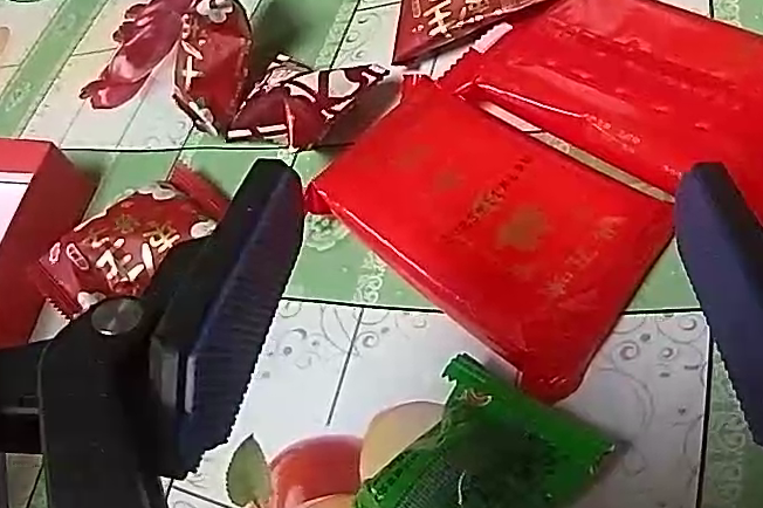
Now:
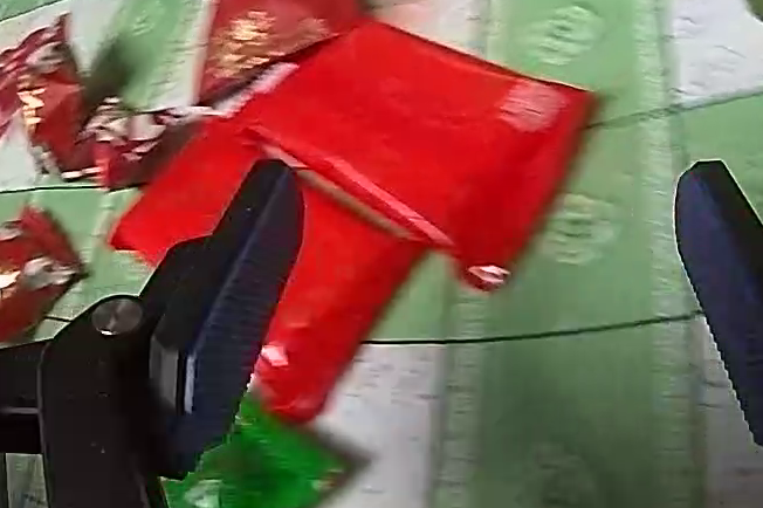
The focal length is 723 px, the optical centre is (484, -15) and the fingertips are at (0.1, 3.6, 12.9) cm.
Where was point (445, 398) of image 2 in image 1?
[715, 368]
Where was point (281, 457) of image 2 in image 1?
[545, 436]
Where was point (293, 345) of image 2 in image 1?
[547, 315]
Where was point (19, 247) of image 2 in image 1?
[176, 209]
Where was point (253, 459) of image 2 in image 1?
[507, 439]
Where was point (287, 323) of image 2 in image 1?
[545, 291]
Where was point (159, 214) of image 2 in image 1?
[359, 178]
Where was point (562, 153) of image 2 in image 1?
out of view
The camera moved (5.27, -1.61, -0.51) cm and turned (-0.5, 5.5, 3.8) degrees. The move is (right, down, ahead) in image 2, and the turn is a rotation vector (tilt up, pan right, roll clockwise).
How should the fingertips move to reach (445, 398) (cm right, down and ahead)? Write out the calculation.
Match in image 1: (715, 368)
Lens distortion: too large to triangulate
Depth ≈ 15.0 cm
Right of the camera ≈ -0.9 cm
Down from the camera ≈ 9.7 cm
Offset = (right, down, depth) - fingertips = (-0.9, 9.7, 15.0) - (0.1, 3.6, 12.9) = (-1.0, 6.1, 2.1) cm
Between the fingers? no
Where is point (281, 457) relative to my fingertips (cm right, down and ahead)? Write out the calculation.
Match in image 1: (545, 436)
Lens distortion: too large to triangulate
Depth ≈ 13.6 cm
Right of the camera ≈ -4.7 cm
Down from the camera ≈ 10.9 cm
Offset = (right, down, depth) - fingertips = (-4.7, 10.9, 13.6) - (0.1, 3.6, 12.9) = (-4.8, 7.3, 0.7) cm
Between the fingers? no
